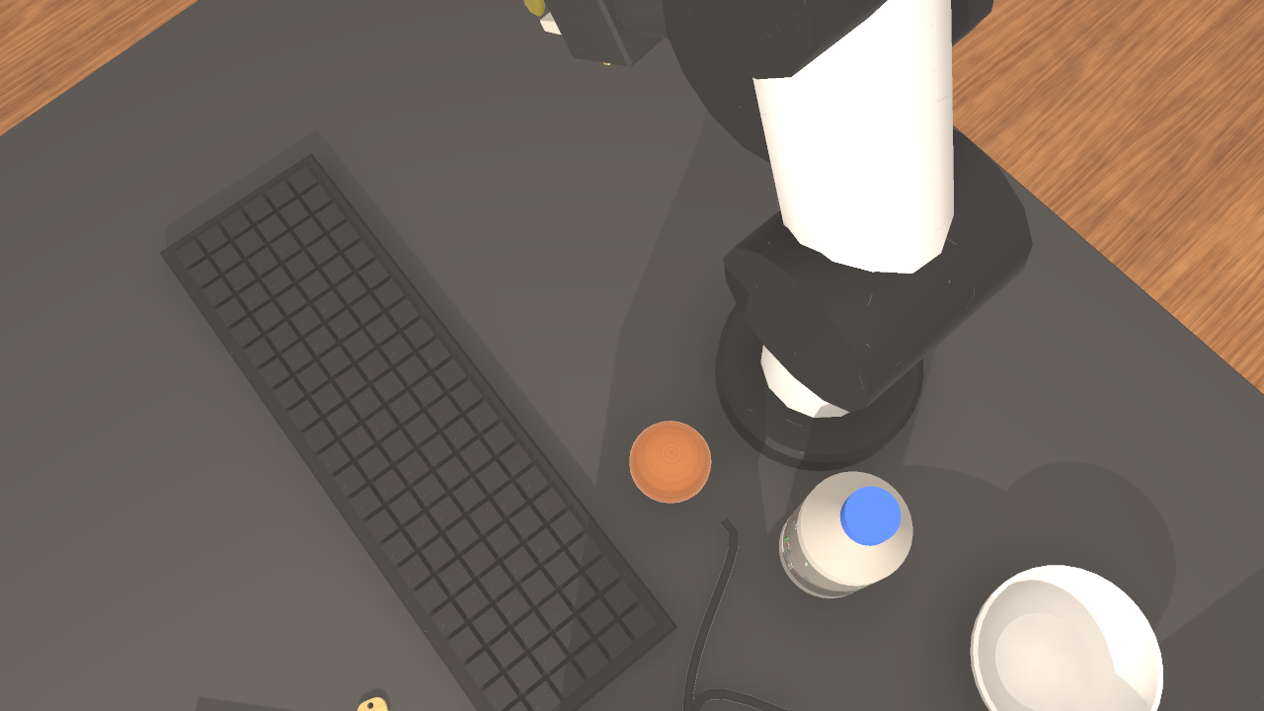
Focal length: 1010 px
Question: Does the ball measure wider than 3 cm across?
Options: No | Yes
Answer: Yes

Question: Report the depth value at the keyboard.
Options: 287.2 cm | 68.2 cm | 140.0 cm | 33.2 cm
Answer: 68.2 cm

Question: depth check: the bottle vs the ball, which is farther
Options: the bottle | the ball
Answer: the ball

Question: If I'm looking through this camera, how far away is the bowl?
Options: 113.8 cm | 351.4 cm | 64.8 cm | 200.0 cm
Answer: 64.8 cm

